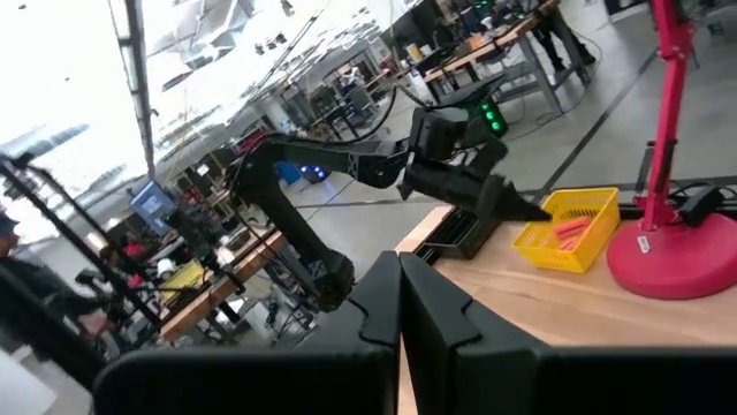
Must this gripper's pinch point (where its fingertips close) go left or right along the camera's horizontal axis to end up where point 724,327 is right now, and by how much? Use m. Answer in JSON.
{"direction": "right", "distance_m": 0.365}

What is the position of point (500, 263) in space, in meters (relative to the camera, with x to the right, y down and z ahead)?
(0.250, 0.109, 0.697)

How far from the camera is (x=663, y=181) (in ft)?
1.521

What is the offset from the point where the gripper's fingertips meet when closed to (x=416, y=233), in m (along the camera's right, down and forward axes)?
(0.123, 0.057, 0.896)

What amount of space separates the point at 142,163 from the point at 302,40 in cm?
263.0

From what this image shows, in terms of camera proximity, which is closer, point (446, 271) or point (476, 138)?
point (476, 138)

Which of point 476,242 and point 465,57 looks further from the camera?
point 465,57

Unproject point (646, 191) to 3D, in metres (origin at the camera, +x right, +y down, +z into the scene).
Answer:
(0.360, -0.017, 0.476)

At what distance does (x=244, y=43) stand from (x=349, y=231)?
3.011 meters

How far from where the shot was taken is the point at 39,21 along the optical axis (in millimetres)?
3082

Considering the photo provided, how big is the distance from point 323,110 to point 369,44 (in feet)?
3.665

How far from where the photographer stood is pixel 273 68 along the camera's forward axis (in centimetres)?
514.2

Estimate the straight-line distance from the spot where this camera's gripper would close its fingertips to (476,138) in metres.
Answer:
0.458

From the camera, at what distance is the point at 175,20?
182.63 inches

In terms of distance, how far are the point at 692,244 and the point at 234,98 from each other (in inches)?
209.66

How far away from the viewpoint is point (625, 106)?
2921 millimetres

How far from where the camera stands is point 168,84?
15.637 ft

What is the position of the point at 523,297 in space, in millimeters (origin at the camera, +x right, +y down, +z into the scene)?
(248, 147, 588)

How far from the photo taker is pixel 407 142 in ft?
1.820

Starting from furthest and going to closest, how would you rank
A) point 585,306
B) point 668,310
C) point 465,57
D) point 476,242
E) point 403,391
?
point 465,57 → point 476,242 → point 403,391 → point 585,306 → point 668,310

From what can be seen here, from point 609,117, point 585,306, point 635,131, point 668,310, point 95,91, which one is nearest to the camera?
point 668,310

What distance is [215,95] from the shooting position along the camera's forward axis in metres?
4.970

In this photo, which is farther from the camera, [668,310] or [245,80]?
[245,80]

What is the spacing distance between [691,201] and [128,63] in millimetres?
3665

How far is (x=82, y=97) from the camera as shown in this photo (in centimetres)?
393.2

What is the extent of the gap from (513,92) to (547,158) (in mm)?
1300

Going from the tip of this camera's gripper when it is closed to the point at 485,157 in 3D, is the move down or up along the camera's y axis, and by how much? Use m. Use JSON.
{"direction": "up", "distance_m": 0.087}
